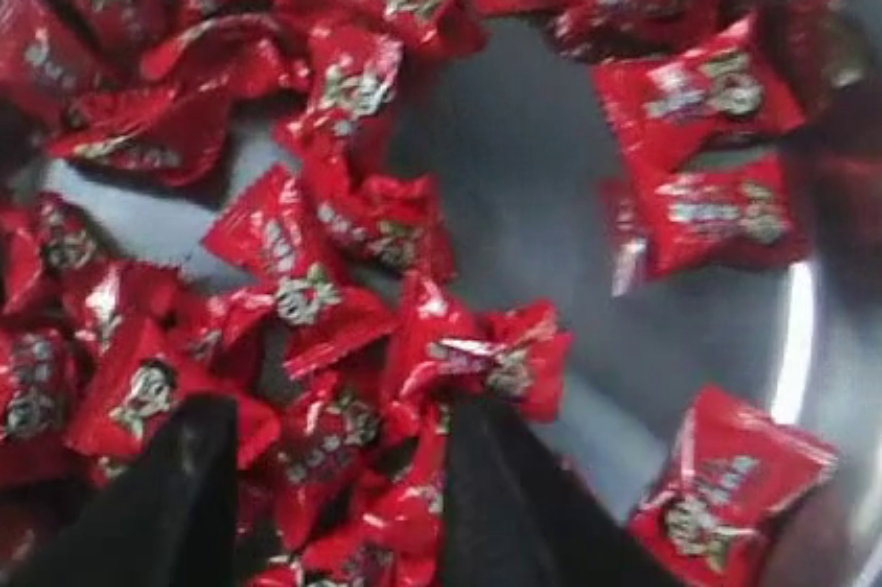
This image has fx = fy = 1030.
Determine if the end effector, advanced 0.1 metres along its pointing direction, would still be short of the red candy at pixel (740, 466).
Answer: no
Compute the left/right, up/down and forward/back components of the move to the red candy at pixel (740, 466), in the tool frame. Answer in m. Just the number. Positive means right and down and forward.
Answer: [0.084, 0.059, 0.082]
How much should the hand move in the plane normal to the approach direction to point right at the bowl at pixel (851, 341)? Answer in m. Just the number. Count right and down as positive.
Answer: [0.112, 0.039]
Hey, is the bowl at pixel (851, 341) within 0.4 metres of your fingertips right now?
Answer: yes
